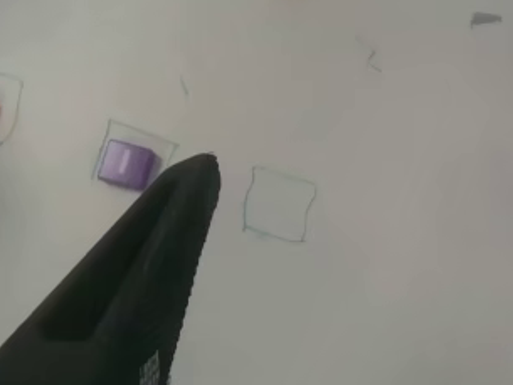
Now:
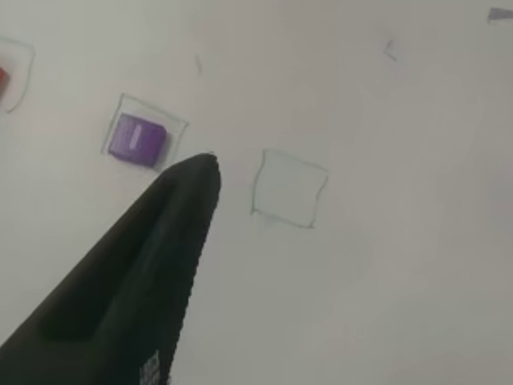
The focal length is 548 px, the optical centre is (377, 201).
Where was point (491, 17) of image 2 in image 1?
[474, 22]
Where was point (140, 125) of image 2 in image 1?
[129, 149]
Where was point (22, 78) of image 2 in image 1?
[12, 109]
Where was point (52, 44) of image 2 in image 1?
[39, 74]
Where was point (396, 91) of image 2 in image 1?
[381, 101]
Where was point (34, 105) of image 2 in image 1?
[24, 135]
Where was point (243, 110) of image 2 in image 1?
[229, 128]
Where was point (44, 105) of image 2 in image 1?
[34, 134]
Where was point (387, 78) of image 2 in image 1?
[372, 89]
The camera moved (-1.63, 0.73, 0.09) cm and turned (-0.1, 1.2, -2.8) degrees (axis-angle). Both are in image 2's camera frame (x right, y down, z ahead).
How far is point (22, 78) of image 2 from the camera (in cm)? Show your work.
In image 1: (12, 109)
Lens distortion: small
With the camera's turn undone = (12, 109) rotated by (0.1, -1.2, 2.8) degrees = (0, 88)
Parallax in x = 0 - 22 = -22 px
Pixels from centre = 0 - 377 = -377 px
Depth = (focal length * move right - pixels from centre * move ahead) / parallax = (548 * (-1.63) - (-377) * 0.09) / (-22) = (-893.24 - (-33.93)) / (-22) = -859.31 / (-22) = 39.1 cm
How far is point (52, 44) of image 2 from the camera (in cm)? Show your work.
In image 1: (39, 74)
Lens distortion: small
With the camera's turn undone = (39, 74) rotated by (0.1, -1.2, 2.8) degrees = (30, 54)
Parallax in x = 30 - 52 = -22 px
Pixels from centre = 30 - 377 = -347 px
Depth = (focal length * move right - pixels from centre * move ahead) / parallax = (548 * (-1.63) - (-347) * 0.09) / (-22) = (-893.24 - (-31.23)) / (-22) = -862.01 / (-22) = 39.2 cm
